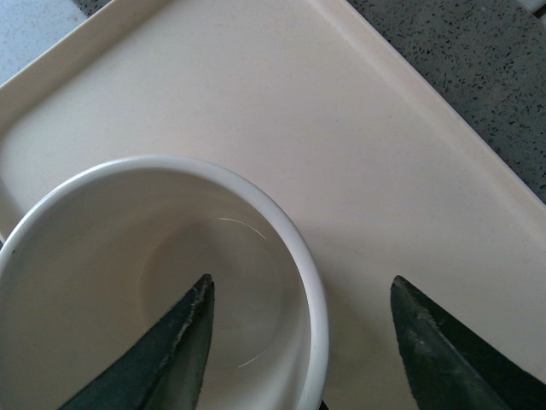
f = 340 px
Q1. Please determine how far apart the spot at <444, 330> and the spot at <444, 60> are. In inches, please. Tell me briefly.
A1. About 6.6 inches.

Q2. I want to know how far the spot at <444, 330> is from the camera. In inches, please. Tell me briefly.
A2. About 3.0 inches from the camera.

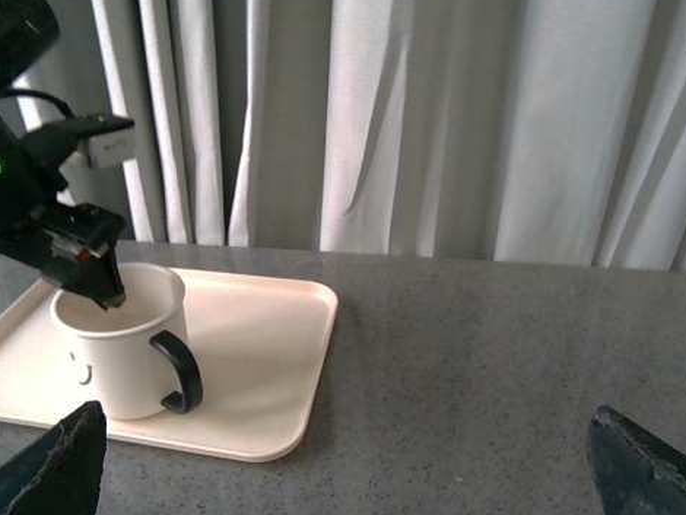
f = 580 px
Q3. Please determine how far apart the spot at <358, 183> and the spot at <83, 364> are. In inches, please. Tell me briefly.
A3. About 12.4 inches.

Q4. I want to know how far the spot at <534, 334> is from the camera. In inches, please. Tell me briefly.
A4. About 20.7 inches from the camera.

